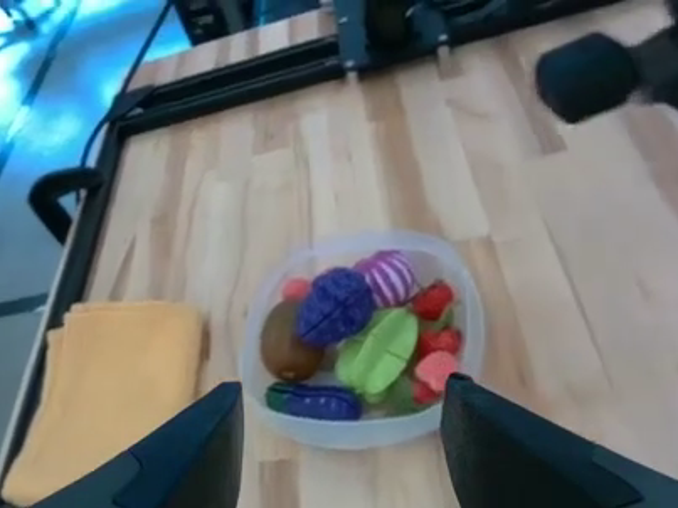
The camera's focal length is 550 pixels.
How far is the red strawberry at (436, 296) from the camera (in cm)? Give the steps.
Physical span: about 3.1 cm
Edge pixels: (418, 315), (448, 285)
Span in pixels = sqrt((448 - 418)^2 + (315 - 285)^2) = 42 px
Distance = focal length * physical span / span in pixels = 550 * 3.1 / 42 = 40.6 cm
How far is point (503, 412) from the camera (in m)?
0.087
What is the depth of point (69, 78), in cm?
298.3
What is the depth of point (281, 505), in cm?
38.1
